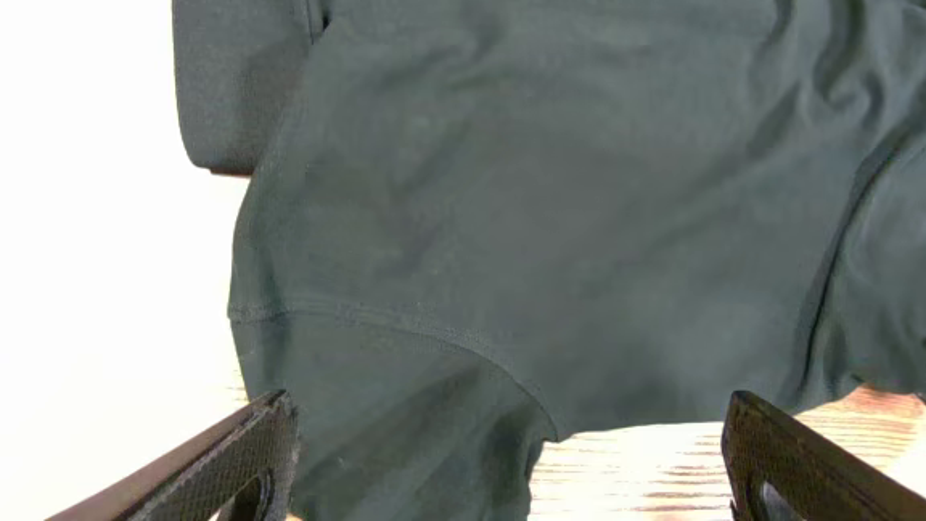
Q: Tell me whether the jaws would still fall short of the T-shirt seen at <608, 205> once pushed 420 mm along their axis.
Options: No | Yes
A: No
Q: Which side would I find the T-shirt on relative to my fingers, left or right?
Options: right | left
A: right
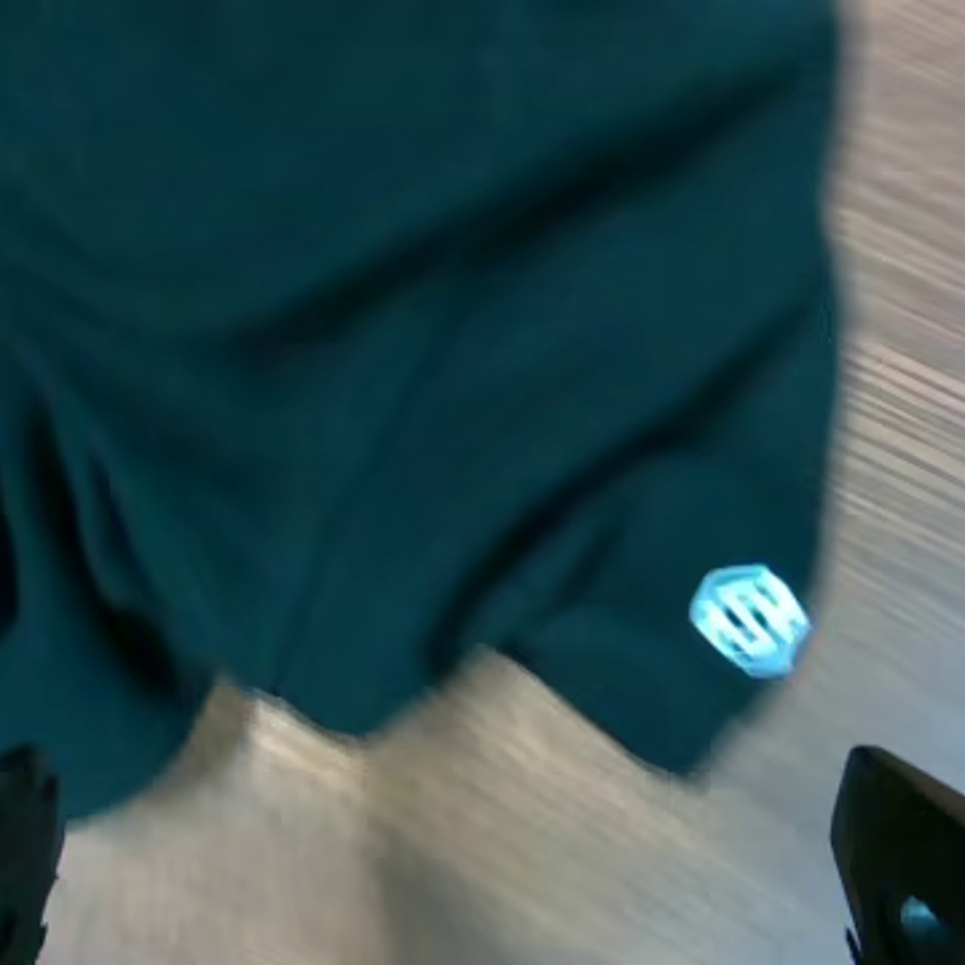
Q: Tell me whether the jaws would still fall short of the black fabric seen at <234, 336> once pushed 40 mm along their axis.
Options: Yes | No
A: Yes
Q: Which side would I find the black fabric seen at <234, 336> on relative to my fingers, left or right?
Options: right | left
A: left
